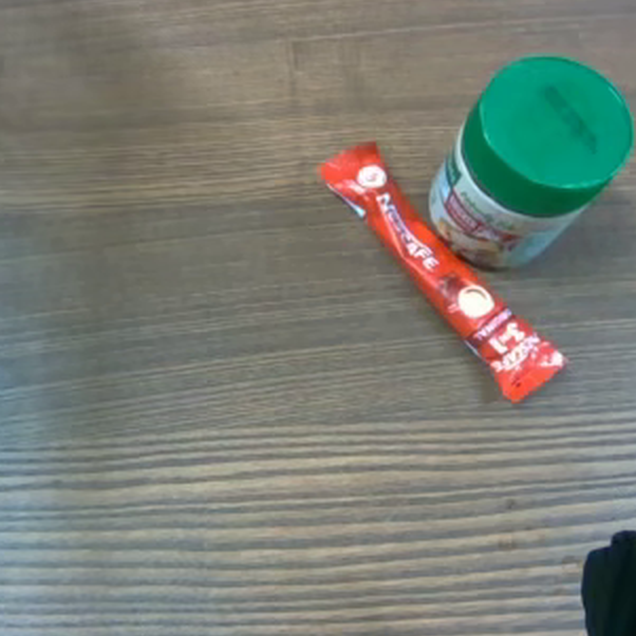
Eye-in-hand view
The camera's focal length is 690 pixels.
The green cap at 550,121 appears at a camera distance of 28 cm.
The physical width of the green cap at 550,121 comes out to 6 cm.
